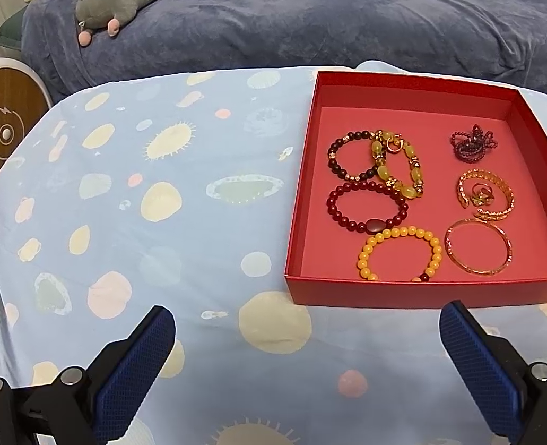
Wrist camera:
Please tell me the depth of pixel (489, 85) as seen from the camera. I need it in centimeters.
28.1

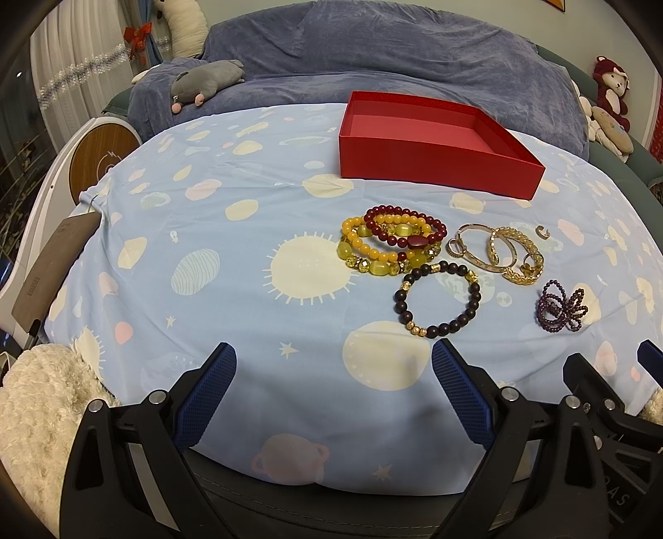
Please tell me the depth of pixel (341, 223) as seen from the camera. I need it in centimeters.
21.3

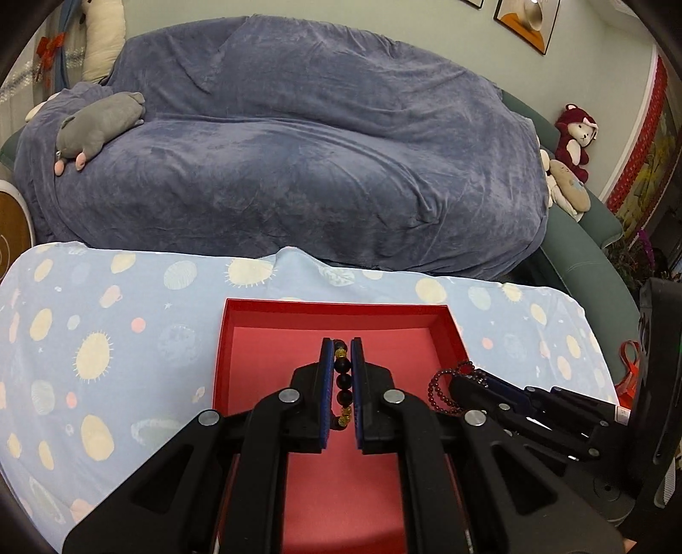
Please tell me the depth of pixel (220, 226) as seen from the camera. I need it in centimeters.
68.6

